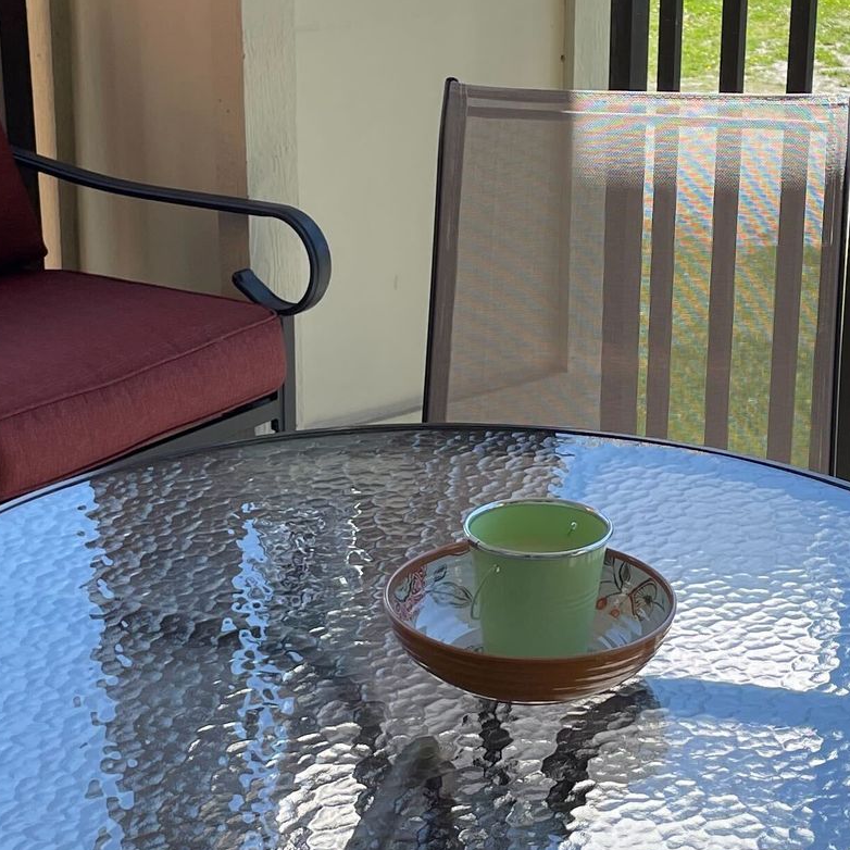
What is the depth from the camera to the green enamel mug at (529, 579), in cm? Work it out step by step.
Edges: (537, 500), (538, 658)
Real span across the line of sight ≈ 10.7 cm
Span in pixels = √((538 - 537)² + (658 - 500)²) = 158 px
Focal length ≈ 2020 px
Depth = focal length · real span / span in pixels = 2020 · 10.7 / 158 = 136.8 cm
